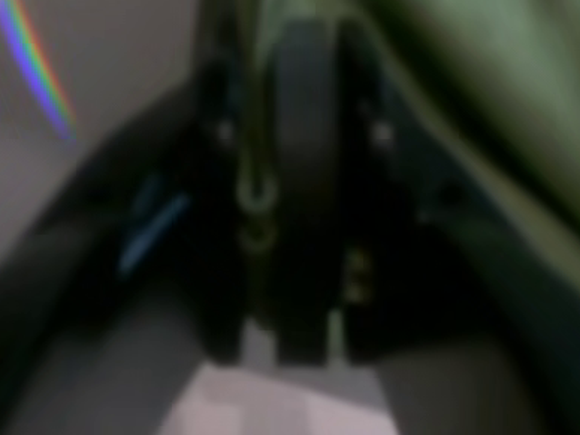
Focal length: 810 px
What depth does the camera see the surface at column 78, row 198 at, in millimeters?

Close to 84 mm.

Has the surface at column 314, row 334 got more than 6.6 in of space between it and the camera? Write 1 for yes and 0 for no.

0

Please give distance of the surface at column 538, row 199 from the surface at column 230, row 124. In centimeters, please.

Around 8.8 cm, point to point.

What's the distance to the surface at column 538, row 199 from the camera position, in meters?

Close to 0.160 m.

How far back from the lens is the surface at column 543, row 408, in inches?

Roughly 2.4 in from the viewpoint.

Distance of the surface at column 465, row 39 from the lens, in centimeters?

Somewhere near 14.7 cm.

